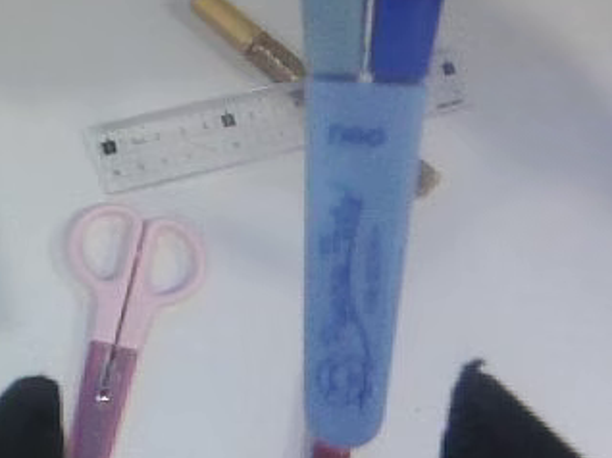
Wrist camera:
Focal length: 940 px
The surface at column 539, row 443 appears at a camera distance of 0.10 metres.
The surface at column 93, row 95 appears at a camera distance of 0.37 metres.
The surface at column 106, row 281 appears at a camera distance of 0.35 metres.
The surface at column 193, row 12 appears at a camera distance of 0.39 metres.
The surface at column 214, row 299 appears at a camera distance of 0.36 metres.
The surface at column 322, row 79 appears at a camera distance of 0.15 metres.
